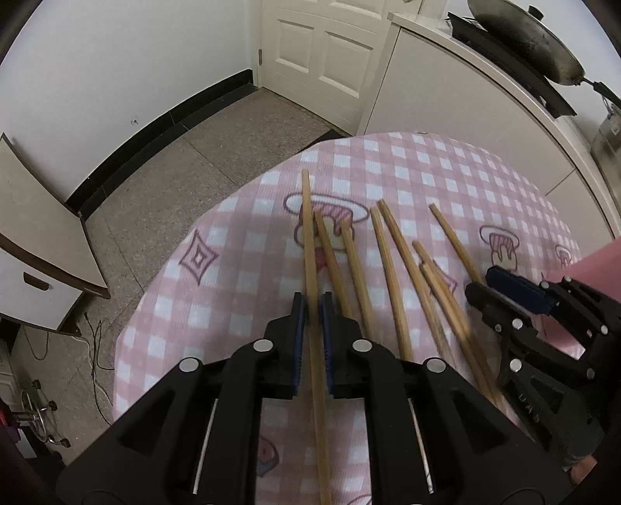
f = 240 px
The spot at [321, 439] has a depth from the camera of 9 cm.
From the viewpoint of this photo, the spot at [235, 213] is 14 cm away.
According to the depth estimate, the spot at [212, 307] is 12 cm from the camera.
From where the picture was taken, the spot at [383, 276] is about 14 cm away.
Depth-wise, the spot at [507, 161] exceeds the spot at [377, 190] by 14 cm.
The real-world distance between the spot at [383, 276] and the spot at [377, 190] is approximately 6 cm.
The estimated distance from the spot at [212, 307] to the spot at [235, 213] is 6 cm.
